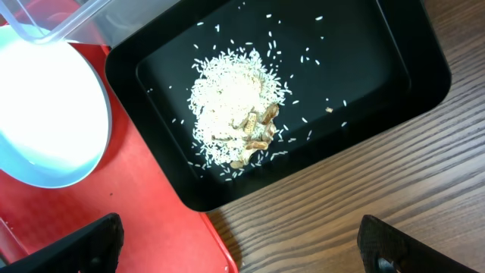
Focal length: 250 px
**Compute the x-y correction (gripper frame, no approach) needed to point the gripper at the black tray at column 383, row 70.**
140 mm to the right, 30 mm up

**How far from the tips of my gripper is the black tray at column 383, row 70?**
225 mm

